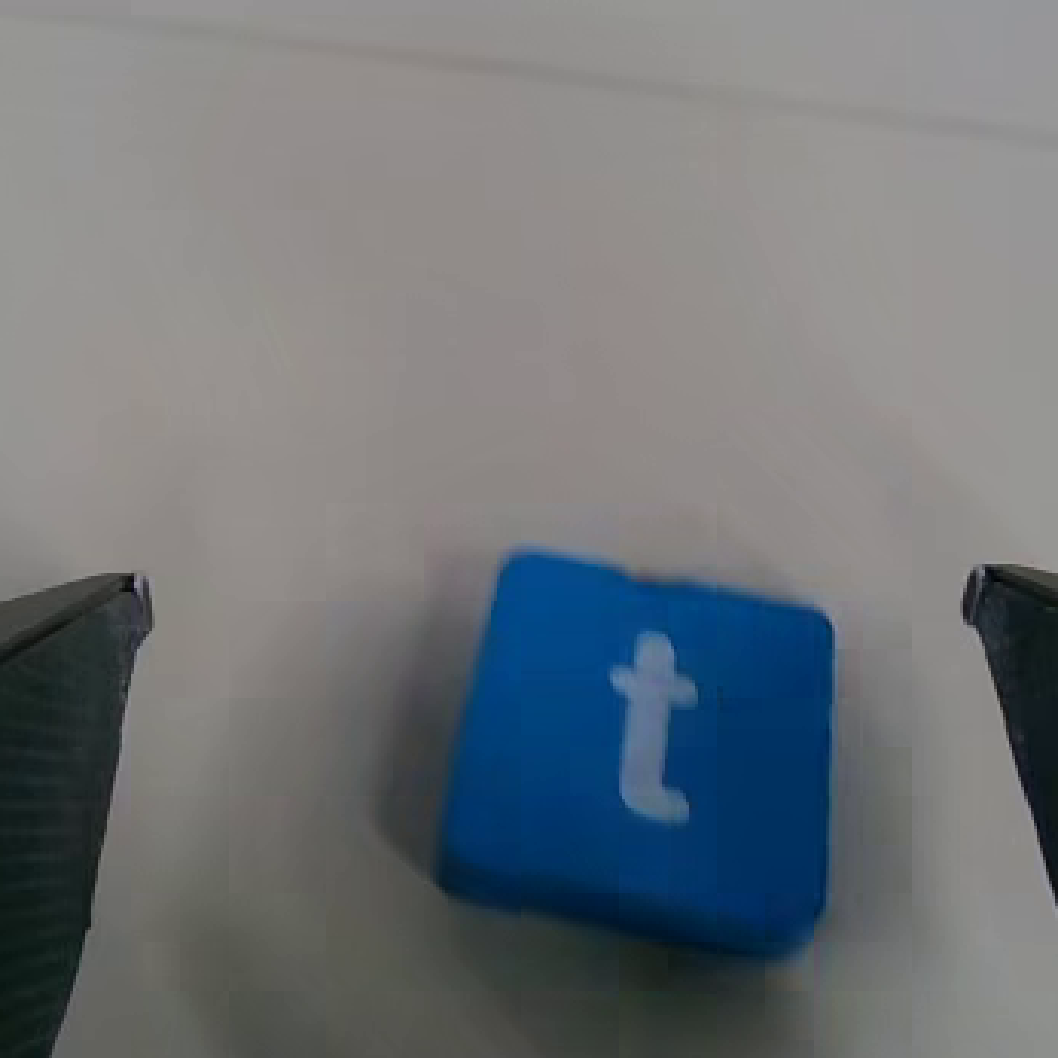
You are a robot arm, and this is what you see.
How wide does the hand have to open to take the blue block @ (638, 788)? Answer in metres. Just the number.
0.032
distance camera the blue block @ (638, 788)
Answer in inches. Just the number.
4.0
